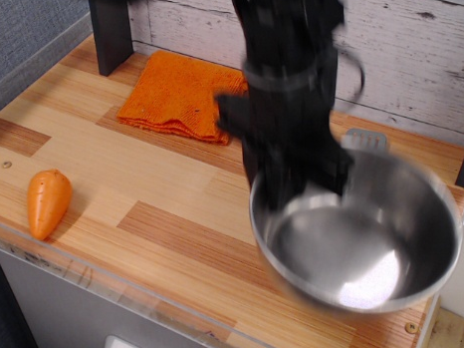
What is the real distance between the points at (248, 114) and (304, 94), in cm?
4.5
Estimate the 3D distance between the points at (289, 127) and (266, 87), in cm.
3.3
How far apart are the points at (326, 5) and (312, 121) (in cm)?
7.7
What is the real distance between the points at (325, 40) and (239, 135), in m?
0.099
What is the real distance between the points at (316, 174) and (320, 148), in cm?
2.1
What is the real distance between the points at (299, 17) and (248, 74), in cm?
4.2
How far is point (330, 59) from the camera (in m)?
0.333
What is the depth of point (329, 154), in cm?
33.5
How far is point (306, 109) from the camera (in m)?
0.340
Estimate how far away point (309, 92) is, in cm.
33.3
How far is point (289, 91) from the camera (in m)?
0.317
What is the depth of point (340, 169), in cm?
33.9
